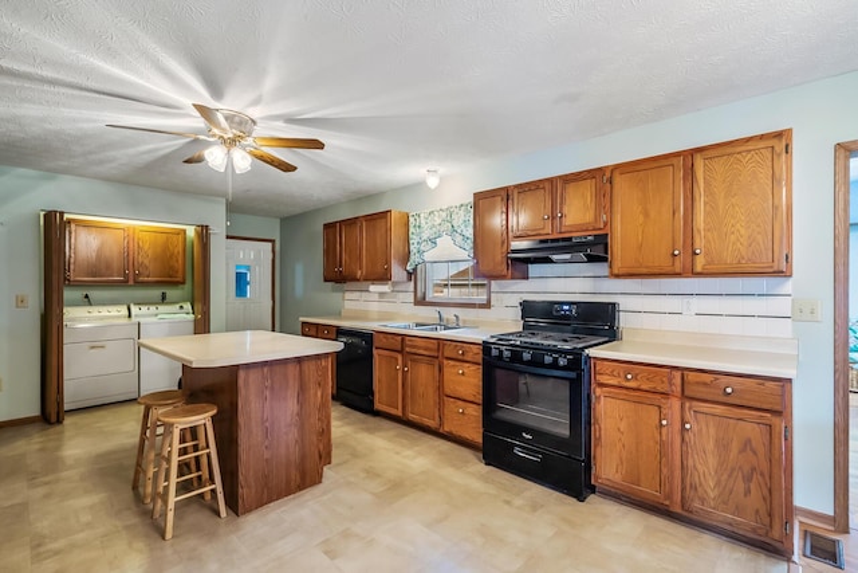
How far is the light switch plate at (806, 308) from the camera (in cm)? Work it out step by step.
Endpoints: (791, 310), (821, 310)
Physical size: about 16.3 cm
Size in the image = 821 - 791 = 30 px
Focal length: about 420 px
Depth = focal length * physical size / size in the image = 420 * 16.3 / 30 = 228.2 cm
